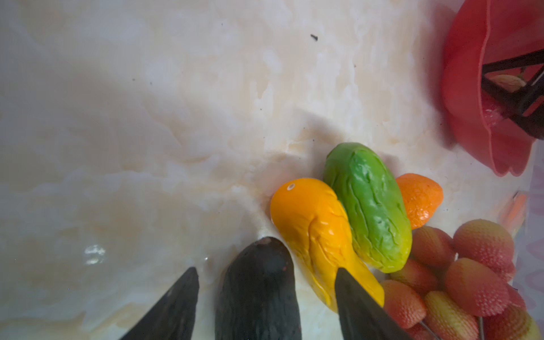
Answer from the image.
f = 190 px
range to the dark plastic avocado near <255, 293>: 11 cm.
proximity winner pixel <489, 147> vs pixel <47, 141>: Pixel <47, 141>.
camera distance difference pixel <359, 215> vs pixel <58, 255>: 4 cm.
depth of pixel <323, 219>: 11 cm.
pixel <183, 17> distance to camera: 11 cm.
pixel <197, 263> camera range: 12 cm.
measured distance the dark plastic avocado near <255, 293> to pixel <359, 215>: 8 cm.
